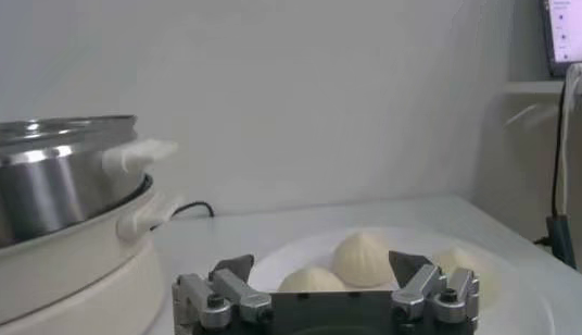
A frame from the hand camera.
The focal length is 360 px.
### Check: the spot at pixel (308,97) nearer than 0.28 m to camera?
No.

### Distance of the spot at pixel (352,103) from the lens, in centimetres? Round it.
Roughly 68 cm.

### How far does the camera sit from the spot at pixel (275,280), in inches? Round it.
Roughly 17 in.

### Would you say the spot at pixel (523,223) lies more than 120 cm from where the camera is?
No.

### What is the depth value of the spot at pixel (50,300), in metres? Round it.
Roughly 0.29 m.

